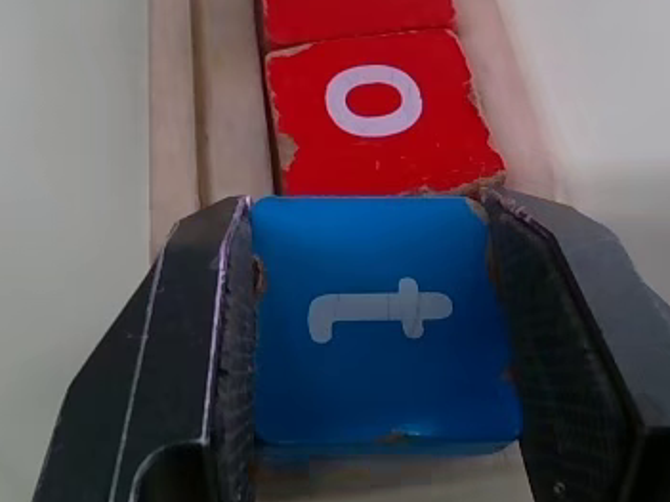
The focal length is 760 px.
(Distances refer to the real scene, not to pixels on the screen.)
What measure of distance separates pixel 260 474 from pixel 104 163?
0.053 m

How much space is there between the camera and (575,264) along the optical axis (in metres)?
0.076

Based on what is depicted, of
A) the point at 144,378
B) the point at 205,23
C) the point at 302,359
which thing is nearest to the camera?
the point at 144,378

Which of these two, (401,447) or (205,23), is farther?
(205,23)

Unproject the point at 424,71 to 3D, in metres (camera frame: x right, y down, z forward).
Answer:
(0.013, -0.027, 0.111)

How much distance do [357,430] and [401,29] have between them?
0.063 meters

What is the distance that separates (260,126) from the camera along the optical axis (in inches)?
4.58

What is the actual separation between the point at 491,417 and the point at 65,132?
0.079 meters

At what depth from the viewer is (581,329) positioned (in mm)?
68

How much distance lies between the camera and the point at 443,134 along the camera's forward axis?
10.7cm

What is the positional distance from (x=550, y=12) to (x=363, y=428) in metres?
0.086

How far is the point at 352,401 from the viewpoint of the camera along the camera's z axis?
85 millimetres

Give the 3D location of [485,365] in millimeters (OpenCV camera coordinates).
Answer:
(17, 13, 87)

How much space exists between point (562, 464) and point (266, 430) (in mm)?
30

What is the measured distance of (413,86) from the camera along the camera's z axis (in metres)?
0.110

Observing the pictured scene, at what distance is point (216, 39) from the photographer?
4.88 inches

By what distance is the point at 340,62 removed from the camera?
112 millimetres

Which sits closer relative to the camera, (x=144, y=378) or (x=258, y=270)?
(x=144, y=378)

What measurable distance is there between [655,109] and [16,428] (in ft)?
0.352

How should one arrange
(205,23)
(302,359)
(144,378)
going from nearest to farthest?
(144,378) → (302,359) → (205,23)

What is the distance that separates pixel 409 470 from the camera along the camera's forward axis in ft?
0.318

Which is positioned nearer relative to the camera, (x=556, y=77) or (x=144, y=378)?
(x=144, y=378)

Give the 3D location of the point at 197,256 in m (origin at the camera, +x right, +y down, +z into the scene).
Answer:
(-0.015, 0.001, 0.082)
